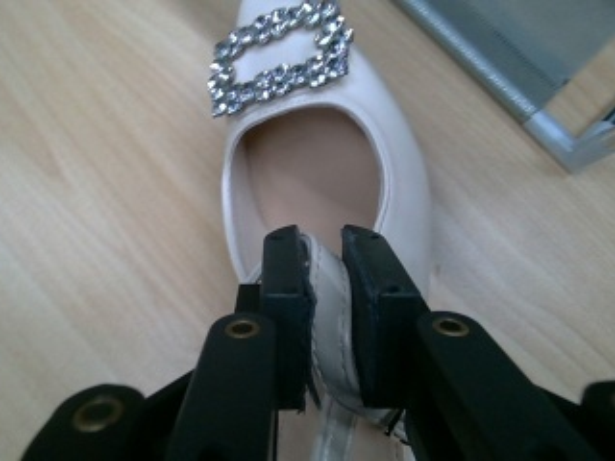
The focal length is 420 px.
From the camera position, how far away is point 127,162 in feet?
0.639

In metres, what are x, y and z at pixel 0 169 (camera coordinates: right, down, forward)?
(-0.145, -0.029, 0.189)

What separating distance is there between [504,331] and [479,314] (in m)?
0.014

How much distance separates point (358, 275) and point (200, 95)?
0.151 metres

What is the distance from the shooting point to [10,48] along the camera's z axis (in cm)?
19.8

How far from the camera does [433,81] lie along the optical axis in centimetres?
21.5

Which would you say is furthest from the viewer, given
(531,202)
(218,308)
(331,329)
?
(531,202)

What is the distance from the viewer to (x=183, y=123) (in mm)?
200

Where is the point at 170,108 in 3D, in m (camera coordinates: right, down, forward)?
(-0.067, -0.060, 0.201)

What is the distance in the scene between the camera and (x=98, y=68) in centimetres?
20.1

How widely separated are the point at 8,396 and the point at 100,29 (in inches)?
7.02

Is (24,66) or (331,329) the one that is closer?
(331,329)

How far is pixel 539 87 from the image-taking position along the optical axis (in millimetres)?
217

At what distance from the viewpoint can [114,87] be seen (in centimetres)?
20.0

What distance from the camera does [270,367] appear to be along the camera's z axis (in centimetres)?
6.1

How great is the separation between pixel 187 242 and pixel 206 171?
35 millimetres

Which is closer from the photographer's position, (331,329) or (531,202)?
(331,329)

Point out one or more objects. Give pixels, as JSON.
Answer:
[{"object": "rhinestone buckle", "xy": [281, 54]}]
